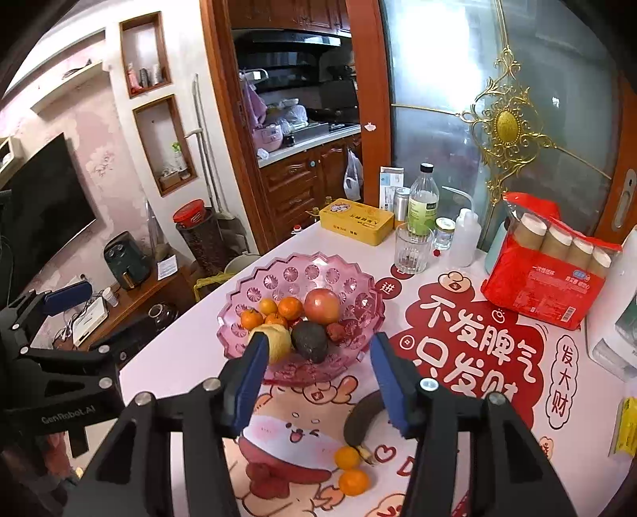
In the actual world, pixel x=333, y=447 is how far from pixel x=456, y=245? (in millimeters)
approximately 472 millimeters
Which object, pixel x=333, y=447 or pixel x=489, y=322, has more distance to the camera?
pixel x=489, y=322
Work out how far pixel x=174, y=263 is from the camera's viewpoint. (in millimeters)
approximately 1278 millimeters
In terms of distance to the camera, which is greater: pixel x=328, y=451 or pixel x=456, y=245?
pixel x=456, y=245
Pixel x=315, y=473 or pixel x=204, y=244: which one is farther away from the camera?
pixel x=204, y=244
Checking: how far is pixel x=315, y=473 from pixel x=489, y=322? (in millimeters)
approximately 403 millimeters
